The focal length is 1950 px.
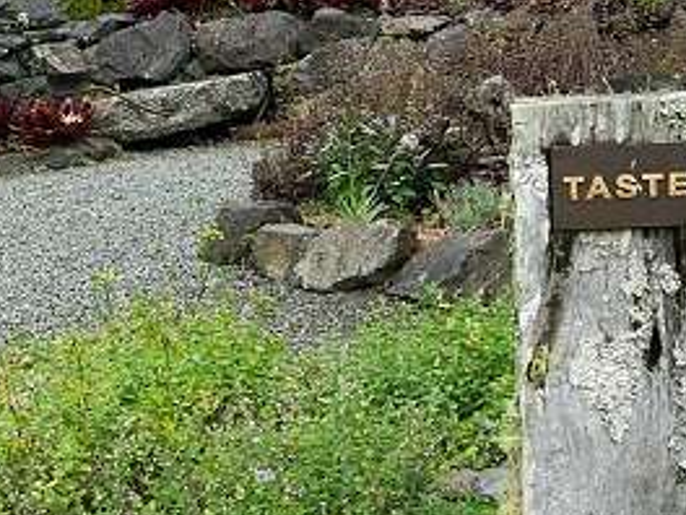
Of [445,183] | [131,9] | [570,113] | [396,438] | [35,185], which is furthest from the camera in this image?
[131,9]

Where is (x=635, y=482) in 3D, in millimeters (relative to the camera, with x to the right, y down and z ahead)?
(477, 367, 3193)

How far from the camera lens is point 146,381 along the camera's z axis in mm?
4508

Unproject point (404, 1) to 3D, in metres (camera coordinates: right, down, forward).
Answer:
(0.36, -1.51, 11.56)

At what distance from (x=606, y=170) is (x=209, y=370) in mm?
1763

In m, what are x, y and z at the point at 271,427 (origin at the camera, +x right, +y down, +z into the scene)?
(-0.16, 0.39, 4.43)

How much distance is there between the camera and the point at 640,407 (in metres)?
3.16

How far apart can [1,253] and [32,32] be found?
3694mm

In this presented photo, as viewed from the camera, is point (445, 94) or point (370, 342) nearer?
point (370, 342)

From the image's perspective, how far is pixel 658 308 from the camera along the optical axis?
313cm

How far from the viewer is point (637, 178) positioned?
3.07 metres

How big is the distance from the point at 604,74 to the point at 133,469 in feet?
12.9

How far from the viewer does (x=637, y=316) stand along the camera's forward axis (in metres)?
3.13

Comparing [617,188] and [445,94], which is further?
[445,94]

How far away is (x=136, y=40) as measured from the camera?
37.8 feet

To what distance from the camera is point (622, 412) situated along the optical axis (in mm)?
3160

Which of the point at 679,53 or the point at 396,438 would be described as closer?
the point at 396,438

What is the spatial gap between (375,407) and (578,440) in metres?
1.36

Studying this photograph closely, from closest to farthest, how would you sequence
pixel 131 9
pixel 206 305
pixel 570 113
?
pixel 570 113 → pixel 206 305 → pixel 131 9

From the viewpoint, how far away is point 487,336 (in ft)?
15.8

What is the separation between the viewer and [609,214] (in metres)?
3.07

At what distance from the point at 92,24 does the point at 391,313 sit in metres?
5.98

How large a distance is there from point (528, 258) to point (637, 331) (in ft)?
0.69
